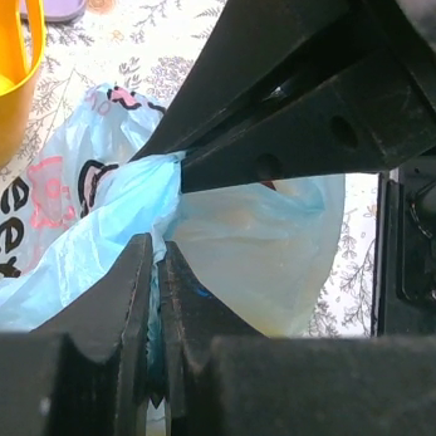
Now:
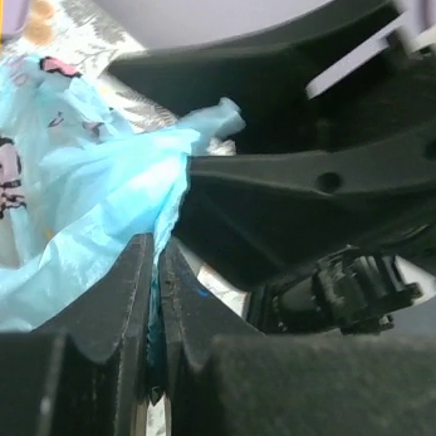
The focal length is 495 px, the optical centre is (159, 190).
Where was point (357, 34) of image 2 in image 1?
moved
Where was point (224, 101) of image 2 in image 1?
hidden
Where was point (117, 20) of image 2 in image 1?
out of view
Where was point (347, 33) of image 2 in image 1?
moved
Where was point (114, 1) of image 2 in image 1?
out of view
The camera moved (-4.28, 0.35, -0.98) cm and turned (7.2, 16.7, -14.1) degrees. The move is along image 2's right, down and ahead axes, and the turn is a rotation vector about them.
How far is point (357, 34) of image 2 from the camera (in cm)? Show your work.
Match in image 1: it moved, so can't triangulate
Estimated depth ~ 19.7 cm
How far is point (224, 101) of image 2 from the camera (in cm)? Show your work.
Match in image 1: hidden, so can't triangulate
Estimated depth ~ 21.6 cm
